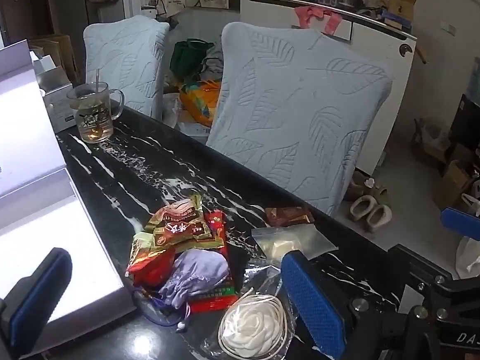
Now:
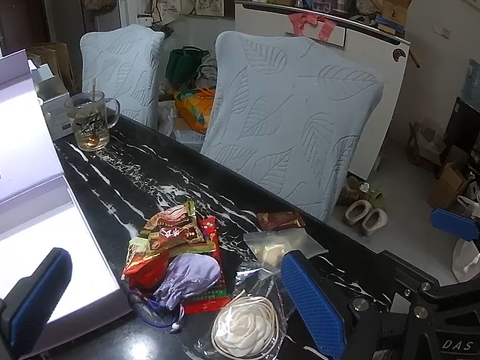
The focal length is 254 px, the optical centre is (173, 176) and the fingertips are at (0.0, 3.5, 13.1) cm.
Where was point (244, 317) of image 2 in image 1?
[252, 316]
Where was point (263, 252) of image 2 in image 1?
[272, 249]
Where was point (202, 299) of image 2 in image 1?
[209, 297]
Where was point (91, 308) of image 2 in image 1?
[93, 306]
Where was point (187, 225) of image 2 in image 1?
[194, 220]
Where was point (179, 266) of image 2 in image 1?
[185, 263]
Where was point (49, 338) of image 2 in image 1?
[50, 338]
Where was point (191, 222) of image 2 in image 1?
[197, 217]
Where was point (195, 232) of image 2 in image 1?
[202, 227]
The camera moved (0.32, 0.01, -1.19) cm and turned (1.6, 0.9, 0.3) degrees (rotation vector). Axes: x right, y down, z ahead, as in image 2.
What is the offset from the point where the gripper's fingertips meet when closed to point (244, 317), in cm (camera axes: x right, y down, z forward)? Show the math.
Match in image 1: (252, 316)
Lens distortion: too large to triangulate
Estimated depth ≈ 23.0 cm
Right of the camera ≈ 7.4 cm
Down from the camera ≈ 14.8 cm
From the fingertips = (right, down, depth) - fingertips = (7.4, 14.8, 23.0) - (0.0, 3.5, 13.1) = (7.4, 11.3, 9.9) cm
Between the fingers? no
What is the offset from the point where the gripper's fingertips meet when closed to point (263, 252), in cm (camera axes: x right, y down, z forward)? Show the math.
Match in image 1: (272, 249)
Lens distortion: too large to triangulate
Estimated depth ≈ 29.1 cm
Right of the camera ≈ 11.2 cm
Down from the camera ≈ 9.4 cm
From the fingertips = (right, down, depth) - fingertips = (11.2, 9.4, 29.1) - (0.0, 3.5, 13.1) = (11.2, 5.9, 16.0) cm
Between the fingers? no
